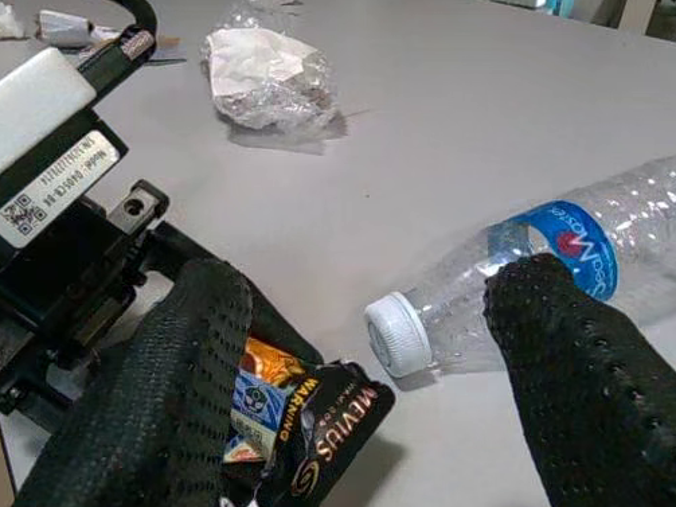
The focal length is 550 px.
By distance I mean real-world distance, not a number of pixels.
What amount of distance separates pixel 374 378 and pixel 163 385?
0.155 m

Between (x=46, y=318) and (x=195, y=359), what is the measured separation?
0.094 metres

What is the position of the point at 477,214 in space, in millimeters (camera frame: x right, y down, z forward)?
(77, -22, 299)

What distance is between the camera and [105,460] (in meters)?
0.058

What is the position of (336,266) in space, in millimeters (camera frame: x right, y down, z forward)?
(0, 6, 267)

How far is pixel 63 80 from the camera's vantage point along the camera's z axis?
0.119 metres

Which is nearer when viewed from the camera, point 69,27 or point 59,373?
point 59,373

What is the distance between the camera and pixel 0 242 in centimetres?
11.9

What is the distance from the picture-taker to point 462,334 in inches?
8.04

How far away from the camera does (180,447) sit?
0.066 metres

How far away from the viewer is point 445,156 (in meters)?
0.356

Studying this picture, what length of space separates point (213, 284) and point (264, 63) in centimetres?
32.0

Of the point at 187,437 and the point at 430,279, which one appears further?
the point at 430,279

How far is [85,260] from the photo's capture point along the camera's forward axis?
155 millimetres

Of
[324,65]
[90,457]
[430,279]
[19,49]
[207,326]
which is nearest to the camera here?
[90,457]

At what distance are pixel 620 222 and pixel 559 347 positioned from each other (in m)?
0.158

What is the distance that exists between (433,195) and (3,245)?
0.782 feet

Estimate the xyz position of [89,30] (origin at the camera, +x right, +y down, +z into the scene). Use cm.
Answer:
(-24.6, -22.1, 52.8)

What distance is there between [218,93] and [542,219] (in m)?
0.244

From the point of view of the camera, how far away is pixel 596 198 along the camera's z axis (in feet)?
0.727

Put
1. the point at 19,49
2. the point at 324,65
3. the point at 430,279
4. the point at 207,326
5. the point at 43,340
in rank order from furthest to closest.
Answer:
the point at 19,49 → the point at 324,65 → the point at 430,279 → the point at 43,340 → the point at 207,326

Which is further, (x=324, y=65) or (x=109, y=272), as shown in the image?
(x=324, y=65)

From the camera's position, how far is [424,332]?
0.202m
